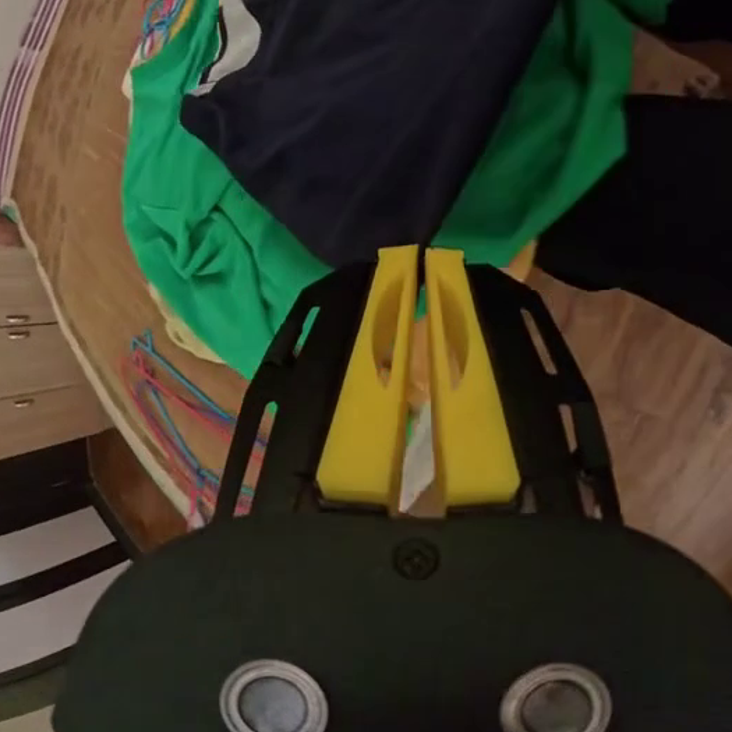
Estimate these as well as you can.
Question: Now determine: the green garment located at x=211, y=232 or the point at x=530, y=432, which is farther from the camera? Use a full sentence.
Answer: Measured from the camera, the farther of the green garment located at x=211, y=232 and the point at x=530, y=432 is the green garment located at x=211, y=232.

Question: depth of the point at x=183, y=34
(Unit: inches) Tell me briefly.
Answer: The point at x=183, y=34 is at a depth of 14.3 inches.

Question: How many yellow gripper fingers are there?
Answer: There are two yellow gripper fingers.

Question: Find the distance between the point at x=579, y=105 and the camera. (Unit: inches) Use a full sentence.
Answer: The point at x=579, y=105 has a depth from the camera of 7.2 inches.

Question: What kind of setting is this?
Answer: It is an indoor room with clothes and hangers lying on a brown surface.

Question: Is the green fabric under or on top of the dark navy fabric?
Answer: Under

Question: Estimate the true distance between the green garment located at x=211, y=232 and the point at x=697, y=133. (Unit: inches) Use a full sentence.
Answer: The Euclidean distance from the green garment located at x=211, y=232 to the point at x=697, y=133 measures 17.4 inches.

